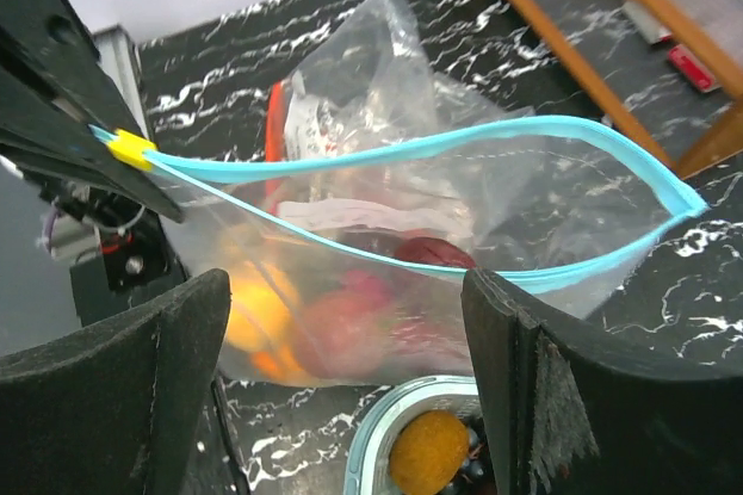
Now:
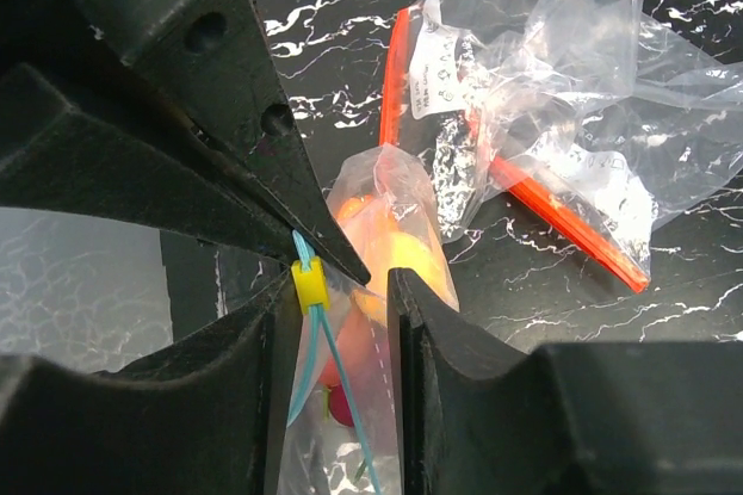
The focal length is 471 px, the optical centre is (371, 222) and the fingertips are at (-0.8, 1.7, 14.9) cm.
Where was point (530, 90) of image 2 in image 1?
[370, 139]
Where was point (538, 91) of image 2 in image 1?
[376, 139]
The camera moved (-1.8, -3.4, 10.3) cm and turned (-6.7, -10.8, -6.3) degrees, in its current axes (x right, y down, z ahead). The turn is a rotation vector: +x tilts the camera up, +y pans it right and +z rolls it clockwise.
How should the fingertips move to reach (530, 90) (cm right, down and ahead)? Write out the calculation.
Same point in image 1: (370, 139)
Lens distortion: small
Corrected for the turn = (370, 139) rotated by (6.7, 10.8, 6.3) degrees = (474, 84)
Shift in x = 474 - 530 = -56 px
Pixels from centre = 474 - 371 = 103 px
Depth = (focal length * move right - pixels from centre * move ahead) / shift = (471 * (-1.8) - 103 * 10.3) / (-56) = (-847.8 - 1060.9) / (-56) = -1908.7 / (-56) = 34.1 cm
Right of the camera = (x - centre x) * depth / focal length = (530 - 371) * 34.1 / 471 = 11.5 cm
Down from the camera = (y - centre y) * depth / focal length = (90 - 222) * 34.1 / 471 = -9.6 cm
Offset = (right, down, depth) - fingertips = (11.5, -9.6, 34.1) - (-0.8, 1.7, 14.9) = (12.3, -11.3, 19.2) cm
If I closed now, would that point be between the fingertips? no
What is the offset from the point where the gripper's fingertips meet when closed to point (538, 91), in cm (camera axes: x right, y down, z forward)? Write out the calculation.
Same point in image 1: (376, 139)
Lens distortion: small
Corrected for the turn = (376, 139) rotated by (6.7, 10.8, 6.3) degrees = (480, 84)
Shift in x = 480 - 538 = -58 px
Pixels from centre = 480 - 371 = 109 px
Depth = (focal length * move right - pixels from centre * move ahead) / shift = (471 * (-1.8) - 109 * 10.3) / (-58) = (-847.8 - 1122.7) / (-58) = -1970.5 / (-58) = 34.0 cm
Right of the camera ~ 12.1 cm
Down from the camera ~ -9.6 cm
Offset = (right, down, depth) - fingertips = (12.1, -9.6, 34.0) - (-0.8, 1.7, 14.9) = (12.9, -11.3, 19.1) cm
If I closed now, would that point be between the fingertips? no
